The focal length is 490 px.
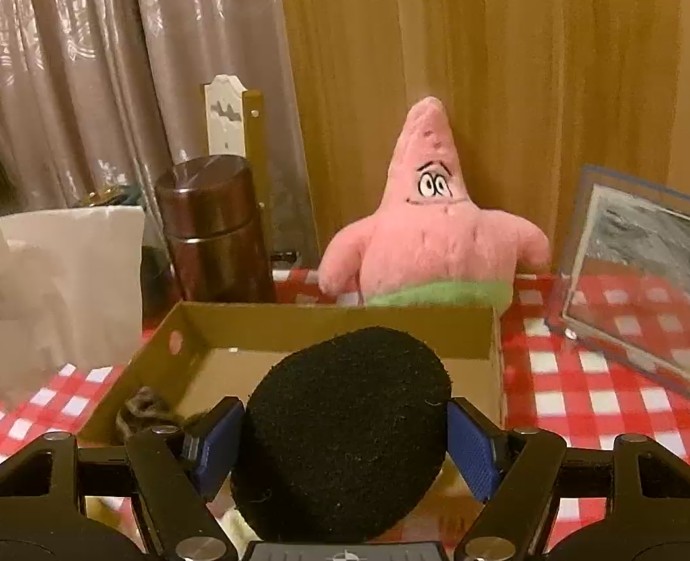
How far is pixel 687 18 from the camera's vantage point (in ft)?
1.213

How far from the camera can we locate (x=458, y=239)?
1.435 ft

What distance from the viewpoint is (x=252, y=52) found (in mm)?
1311

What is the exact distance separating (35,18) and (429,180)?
1680 millimetres

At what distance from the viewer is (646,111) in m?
0.441

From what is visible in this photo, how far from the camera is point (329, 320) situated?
0.479 m

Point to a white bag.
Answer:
(50, 281)

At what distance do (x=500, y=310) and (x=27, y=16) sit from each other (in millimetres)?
1842

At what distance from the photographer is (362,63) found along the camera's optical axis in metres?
0.494

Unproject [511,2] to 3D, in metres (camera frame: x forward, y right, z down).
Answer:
(0.422, 0.167, -0.281)

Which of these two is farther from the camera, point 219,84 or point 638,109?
point 219,84

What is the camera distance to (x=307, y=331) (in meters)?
0.492

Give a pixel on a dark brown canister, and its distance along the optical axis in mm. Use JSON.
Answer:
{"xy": [215, 235], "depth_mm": 487}

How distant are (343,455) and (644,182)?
0.400 metres

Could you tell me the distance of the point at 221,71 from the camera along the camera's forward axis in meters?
1.349

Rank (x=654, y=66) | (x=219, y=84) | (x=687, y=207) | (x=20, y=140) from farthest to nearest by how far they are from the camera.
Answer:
(x=20, y=140) > (x=219, y=84) > (x=654, y=66) > (x=687, y=207)

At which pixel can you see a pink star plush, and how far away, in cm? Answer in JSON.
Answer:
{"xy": [439, 228], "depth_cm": 44.1}

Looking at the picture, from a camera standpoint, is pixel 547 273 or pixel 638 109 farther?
pixel 547 273

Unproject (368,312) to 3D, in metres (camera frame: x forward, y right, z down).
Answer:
(0.465, 0.022, 0.030)

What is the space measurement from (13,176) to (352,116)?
6.391 ft

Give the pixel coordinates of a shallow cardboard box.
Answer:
(491, 361)
